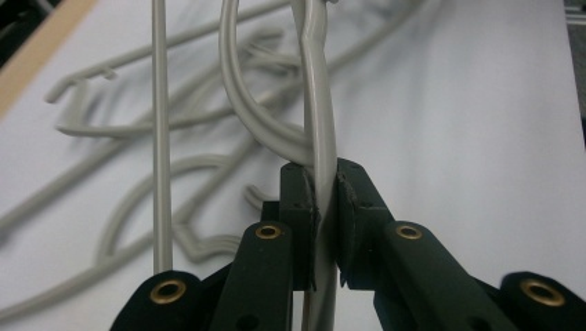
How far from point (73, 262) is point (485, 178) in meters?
0.303

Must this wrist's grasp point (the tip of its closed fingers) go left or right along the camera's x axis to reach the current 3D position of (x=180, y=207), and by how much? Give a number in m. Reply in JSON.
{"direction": "left", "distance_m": 0.096}

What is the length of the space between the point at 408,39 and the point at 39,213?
0.352 m

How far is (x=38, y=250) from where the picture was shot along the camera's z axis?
0.764 ft

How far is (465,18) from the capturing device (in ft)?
0.881

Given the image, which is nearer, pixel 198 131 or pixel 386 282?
pixel 386 282

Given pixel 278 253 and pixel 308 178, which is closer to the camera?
pixel 278 253

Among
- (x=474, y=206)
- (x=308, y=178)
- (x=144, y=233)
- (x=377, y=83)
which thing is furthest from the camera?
(x=377, y=83)

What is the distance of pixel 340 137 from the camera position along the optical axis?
9.31 inches

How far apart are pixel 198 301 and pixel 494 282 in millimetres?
187

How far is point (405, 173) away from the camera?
215 mm

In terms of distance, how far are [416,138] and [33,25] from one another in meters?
2.298

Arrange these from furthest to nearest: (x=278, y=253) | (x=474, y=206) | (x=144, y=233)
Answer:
(x=144, y=233)
(x=474, y=206)
(x=278, y=253)

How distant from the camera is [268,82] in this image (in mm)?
275

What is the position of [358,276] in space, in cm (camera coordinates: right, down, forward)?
(1.7, 2.9, 7.8)

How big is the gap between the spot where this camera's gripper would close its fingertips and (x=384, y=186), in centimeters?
11.3

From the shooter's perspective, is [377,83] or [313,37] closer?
[313,37]

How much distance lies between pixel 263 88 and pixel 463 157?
0.173 meters

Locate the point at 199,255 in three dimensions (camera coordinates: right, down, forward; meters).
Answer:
(-0.063, 0.061, 0.203)

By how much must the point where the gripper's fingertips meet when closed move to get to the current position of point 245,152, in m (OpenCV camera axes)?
(-0.048, -0.018, 0.128)

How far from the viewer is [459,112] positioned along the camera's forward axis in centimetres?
22.9

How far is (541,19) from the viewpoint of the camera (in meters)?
0.254

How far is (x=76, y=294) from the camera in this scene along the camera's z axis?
211 millimetres

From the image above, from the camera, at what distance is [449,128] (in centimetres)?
22.4

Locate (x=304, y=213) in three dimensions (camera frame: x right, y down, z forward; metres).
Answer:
(0.003, 0.012, 0.078)

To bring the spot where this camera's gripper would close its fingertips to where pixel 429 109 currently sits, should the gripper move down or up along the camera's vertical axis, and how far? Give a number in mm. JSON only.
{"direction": "up", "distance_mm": 52}

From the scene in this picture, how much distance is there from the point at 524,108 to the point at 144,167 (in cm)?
30.3
